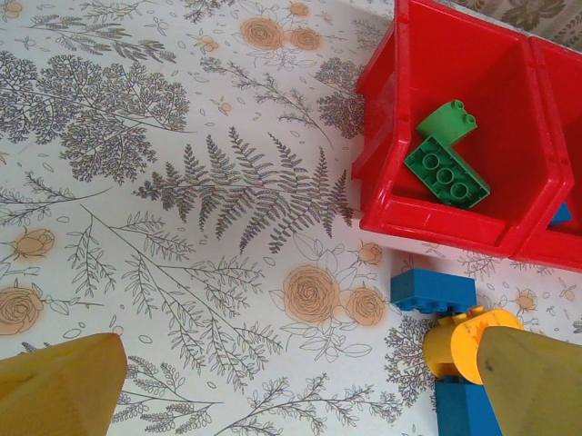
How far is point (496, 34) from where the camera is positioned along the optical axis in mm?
282

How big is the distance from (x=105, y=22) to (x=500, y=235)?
0.350 m

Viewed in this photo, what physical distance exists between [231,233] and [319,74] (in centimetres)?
17.4

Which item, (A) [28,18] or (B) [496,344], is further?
(A) [28,18]

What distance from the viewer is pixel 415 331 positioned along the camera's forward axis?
253 mm

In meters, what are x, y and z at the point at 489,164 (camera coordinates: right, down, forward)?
(0.161, -0.044, 0.289)

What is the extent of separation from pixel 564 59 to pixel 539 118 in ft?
0.290

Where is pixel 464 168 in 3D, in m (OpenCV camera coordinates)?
(0.130, -0.038, 0.269)

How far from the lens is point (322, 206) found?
272 millimetres

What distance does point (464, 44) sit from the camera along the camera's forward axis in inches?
11.45

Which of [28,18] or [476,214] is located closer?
[476,214]

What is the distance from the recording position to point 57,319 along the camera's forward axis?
7.92 inches

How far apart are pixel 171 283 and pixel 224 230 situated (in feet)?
0.162

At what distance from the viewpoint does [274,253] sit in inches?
9.78

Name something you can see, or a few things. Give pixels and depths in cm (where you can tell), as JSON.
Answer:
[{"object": "blue brick", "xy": [434, 291], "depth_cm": 23.3}, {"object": "orange ring", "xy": [459, 341]}]

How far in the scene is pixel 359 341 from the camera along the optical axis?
0.240 m

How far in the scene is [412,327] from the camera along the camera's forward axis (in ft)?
0.832

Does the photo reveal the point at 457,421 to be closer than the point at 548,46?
Yes
